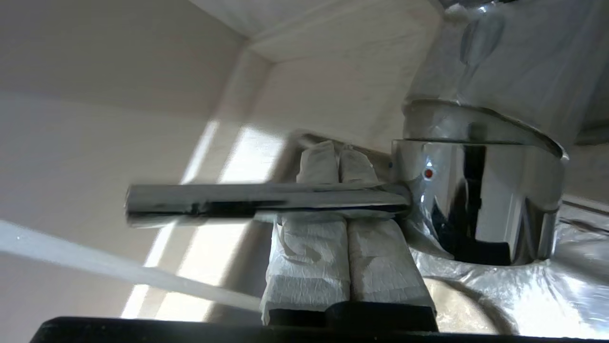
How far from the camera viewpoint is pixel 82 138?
1.393ft

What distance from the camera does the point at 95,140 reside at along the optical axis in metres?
0.43

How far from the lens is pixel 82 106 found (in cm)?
41.5

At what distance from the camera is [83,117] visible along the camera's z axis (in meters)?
0.42

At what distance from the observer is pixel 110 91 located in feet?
1.36
